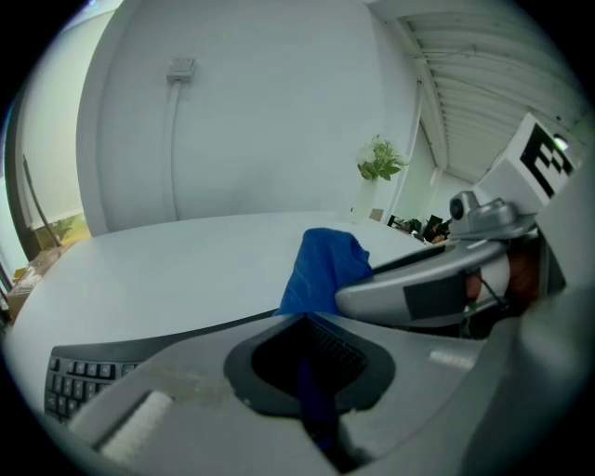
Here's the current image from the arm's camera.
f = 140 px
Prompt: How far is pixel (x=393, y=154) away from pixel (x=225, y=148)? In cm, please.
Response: 55.0

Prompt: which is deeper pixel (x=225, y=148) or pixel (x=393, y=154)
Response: pixel (x=225, y=148)

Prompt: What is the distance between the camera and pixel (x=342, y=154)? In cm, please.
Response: 71.9

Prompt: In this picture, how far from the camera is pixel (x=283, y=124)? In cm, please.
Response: 47.4

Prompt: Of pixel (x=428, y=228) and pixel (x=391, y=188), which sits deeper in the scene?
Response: pixel (x=428, y=228)

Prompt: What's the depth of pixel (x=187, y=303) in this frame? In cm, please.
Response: 13.9

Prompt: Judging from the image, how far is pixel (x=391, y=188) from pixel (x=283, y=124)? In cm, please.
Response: 132.5

